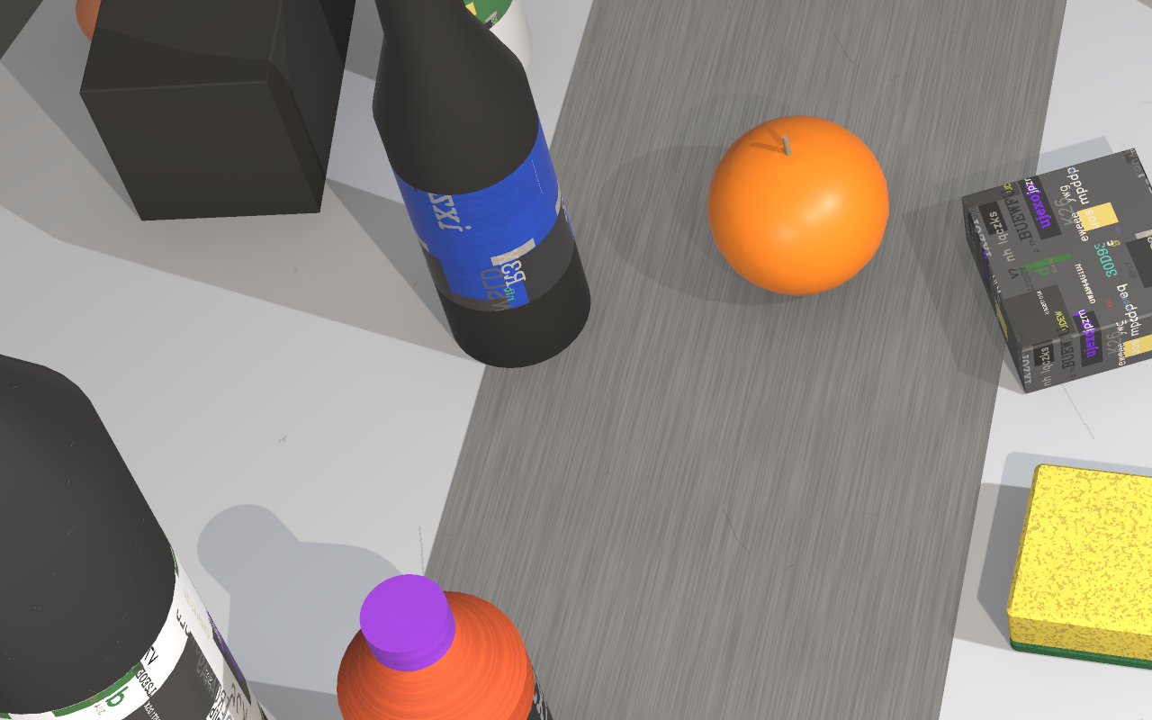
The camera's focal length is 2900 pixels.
how far away is the box at 1068,267 from the camera in this shot

In this image, the depth of the box at 1068,267 is roughly 1131 mm.

Where along the depth axis is point 110,507, counting from the camera?

Seen from the camera, point 110,507 lies at a depth of 911 mm.

How much farther off is point 363,61 than point 412,33?

From the camera, point 363,61 is more distant than point 412,33 by 258 mm.

For this image, determine the depth of point 1036,360.

Point 1036,360 lies at roughly 1119 mm from the camera.

